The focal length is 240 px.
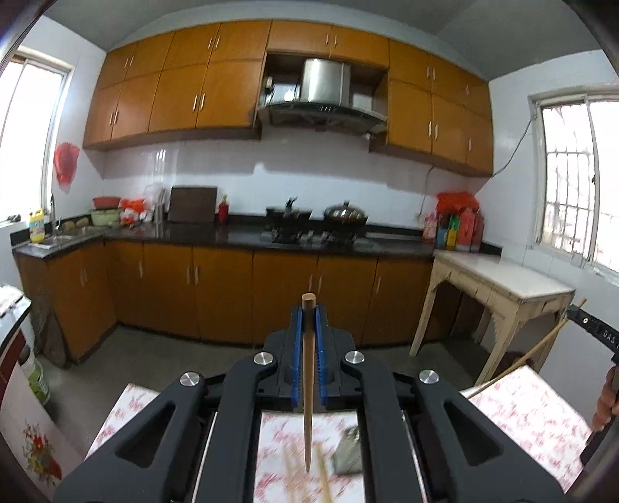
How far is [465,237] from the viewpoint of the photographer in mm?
1700

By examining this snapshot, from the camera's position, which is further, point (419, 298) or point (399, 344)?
point (399, 344)

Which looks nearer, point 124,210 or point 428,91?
point 428,91

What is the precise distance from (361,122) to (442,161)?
798 mm

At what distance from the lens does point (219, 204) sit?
1.824 metres

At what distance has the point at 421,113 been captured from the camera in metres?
1.440

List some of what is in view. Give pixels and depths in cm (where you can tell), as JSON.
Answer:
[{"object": "sink", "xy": [58, 240]}, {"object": "wooden chopstick", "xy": [308, 387]}, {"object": "dark counter", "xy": [240, 236], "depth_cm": 150.4}, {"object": "floral tablecloth", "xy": [534, 410]}, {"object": "cream side table", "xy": [503, 283], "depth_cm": 85.1}]

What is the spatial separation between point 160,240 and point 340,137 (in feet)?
5.142

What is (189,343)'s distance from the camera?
147.7 centimetres

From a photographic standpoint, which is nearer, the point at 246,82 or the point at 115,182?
the point at 246,82

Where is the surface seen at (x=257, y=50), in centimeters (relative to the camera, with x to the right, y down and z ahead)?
(-36.9, -143.0, 121.9)

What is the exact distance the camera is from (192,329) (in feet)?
4.834

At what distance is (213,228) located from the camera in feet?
5.359

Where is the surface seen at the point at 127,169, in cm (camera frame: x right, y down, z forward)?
(-169.8, -77.2, 166.5)

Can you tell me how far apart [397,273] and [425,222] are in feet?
2.628

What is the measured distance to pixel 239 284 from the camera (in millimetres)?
1417

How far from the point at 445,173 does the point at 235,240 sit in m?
1.964

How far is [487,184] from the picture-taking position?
1.712m
